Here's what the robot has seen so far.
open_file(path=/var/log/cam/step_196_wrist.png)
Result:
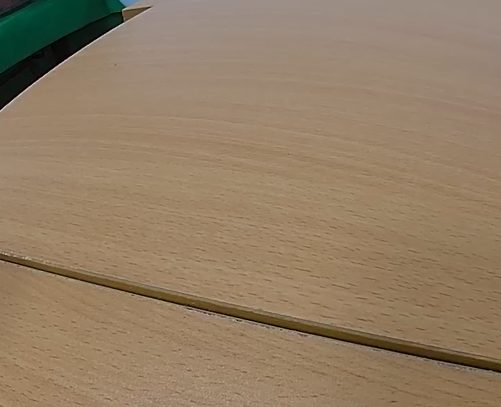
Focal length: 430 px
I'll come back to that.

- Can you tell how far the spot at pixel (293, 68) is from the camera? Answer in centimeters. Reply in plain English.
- The spot at pixel (293, 68) sits about 26.8 centimetres away.
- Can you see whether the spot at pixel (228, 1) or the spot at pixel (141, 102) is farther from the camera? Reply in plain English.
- Probably the spot at pixel (228, 1).
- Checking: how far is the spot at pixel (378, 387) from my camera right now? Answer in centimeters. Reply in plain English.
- That's 10.6 centimetres.
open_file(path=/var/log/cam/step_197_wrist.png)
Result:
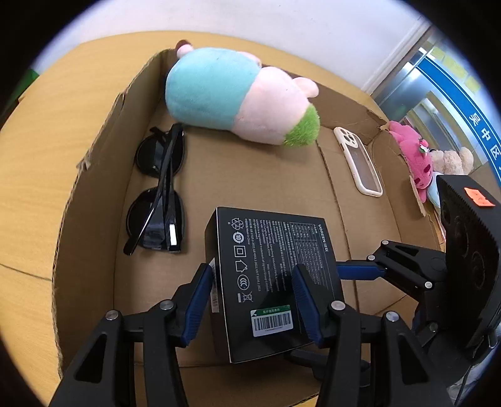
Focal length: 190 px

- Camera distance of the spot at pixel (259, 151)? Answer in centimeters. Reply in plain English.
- It's roughly 23.0 centimetres from the lens.
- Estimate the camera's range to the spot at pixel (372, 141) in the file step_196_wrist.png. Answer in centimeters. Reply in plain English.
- Around 19.5 centimetres.
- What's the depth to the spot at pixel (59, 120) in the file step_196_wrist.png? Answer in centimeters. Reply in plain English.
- 25.7 centimetres, roughly.
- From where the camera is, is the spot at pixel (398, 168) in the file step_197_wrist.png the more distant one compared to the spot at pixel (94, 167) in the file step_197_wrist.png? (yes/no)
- Yes.
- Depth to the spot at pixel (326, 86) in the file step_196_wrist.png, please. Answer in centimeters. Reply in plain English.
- Roughly 24.4 centimetres.
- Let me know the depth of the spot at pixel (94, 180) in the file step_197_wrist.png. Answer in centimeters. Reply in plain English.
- The depth is 8.8 centimetres.
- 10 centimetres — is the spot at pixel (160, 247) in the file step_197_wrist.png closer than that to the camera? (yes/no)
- No.
